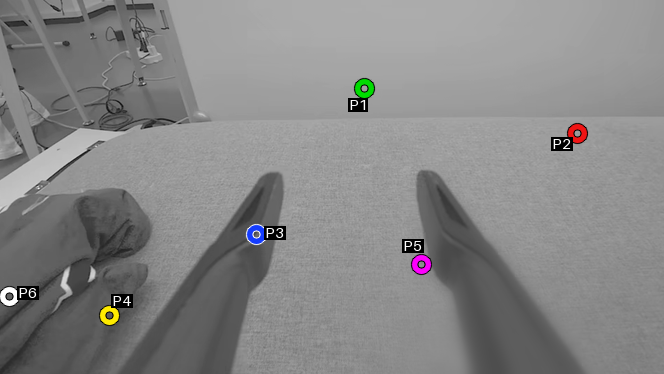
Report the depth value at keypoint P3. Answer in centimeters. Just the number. 8
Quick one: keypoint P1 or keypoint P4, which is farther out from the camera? keypoint P1
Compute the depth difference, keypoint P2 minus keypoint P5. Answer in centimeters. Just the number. 14
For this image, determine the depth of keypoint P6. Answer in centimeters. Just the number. 18
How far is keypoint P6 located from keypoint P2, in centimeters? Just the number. 53
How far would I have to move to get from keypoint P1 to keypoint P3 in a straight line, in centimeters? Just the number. 61
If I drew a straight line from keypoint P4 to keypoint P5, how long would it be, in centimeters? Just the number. 21
